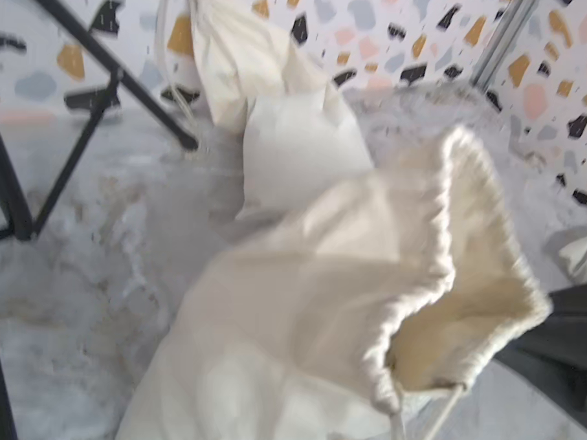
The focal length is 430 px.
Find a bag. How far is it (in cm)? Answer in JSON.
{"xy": [274, 99], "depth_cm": 45.3}
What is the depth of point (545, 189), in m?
0.689
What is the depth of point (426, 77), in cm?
77.6
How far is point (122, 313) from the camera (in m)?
0.386
